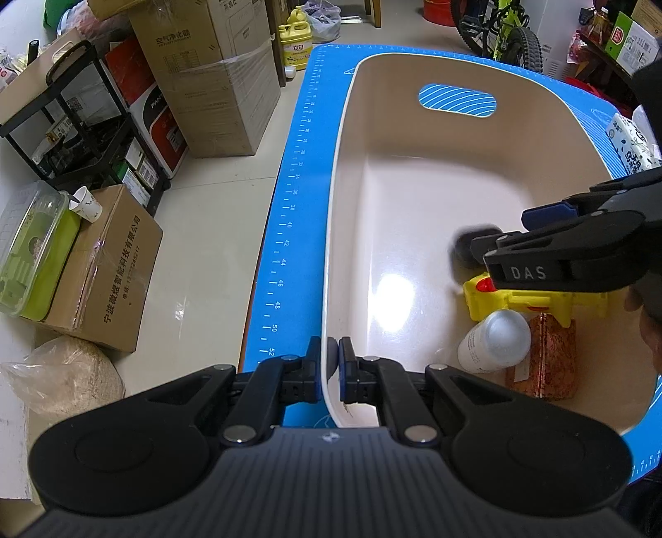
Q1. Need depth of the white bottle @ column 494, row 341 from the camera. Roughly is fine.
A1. 171 mm.

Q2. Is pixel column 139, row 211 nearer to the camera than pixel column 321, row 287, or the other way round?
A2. Pixel column 321, row 287.

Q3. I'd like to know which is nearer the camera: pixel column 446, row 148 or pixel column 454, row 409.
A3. Pixel column 454, row 409.

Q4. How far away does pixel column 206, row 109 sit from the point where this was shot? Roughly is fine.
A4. 800 mm.

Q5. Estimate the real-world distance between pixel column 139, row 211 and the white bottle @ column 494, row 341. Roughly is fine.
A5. 876 mm.

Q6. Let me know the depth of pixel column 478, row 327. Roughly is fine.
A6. 181 mm.

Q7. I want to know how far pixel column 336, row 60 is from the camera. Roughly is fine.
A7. 433 mm.

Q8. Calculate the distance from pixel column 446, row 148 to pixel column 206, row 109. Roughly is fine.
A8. 799 mm.

